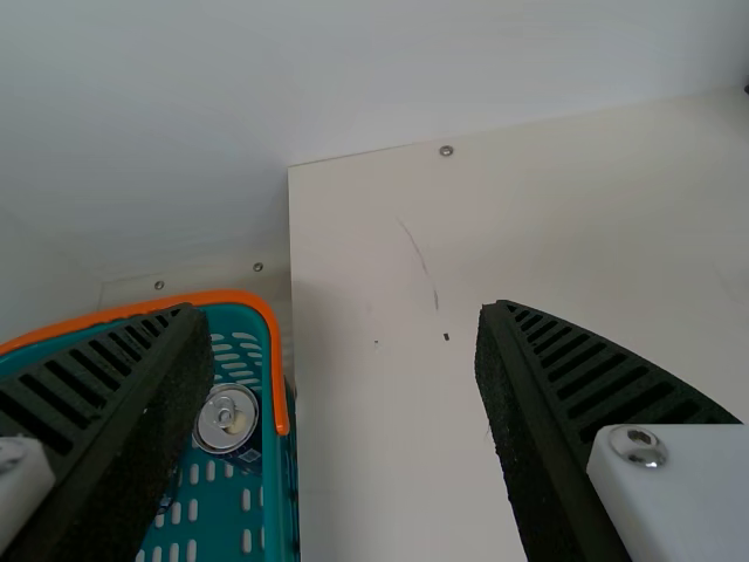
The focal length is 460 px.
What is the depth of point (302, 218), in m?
0.455
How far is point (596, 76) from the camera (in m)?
0.438
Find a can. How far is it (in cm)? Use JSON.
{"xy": [227, 432], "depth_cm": 34.3}
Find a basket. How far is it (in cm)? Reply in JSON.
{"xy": [229, 514], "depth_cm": 45.2}
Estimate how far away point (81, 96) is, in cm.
39.1
